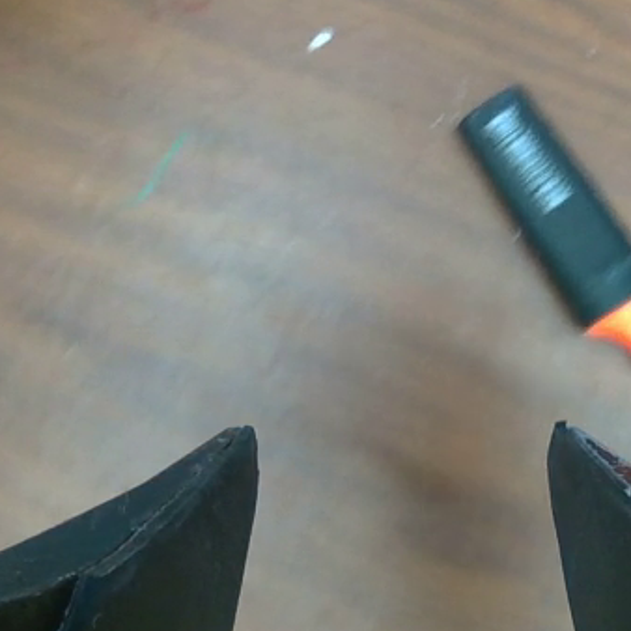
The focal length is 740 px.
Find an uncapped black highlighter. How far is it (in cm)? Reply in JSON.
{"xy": [560, 221], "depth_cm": 21.5}
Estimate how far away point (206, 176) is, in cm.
23.5
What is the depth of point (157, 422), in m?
0.24
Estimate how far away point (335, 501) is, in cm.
23.4
